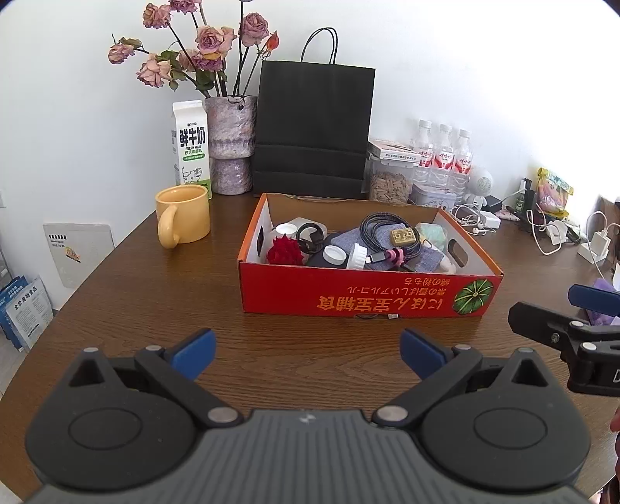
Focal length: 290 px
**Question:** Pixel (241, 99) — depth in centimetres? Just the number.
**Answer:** 55.3

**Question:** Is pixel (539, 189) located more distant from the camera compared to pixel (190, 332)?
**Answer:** Yes

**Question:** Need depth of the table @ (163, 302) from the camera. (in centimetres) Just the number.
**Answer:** 33.4

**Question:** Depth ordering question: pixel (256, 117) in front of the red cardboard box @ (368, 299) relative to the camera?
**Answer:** No

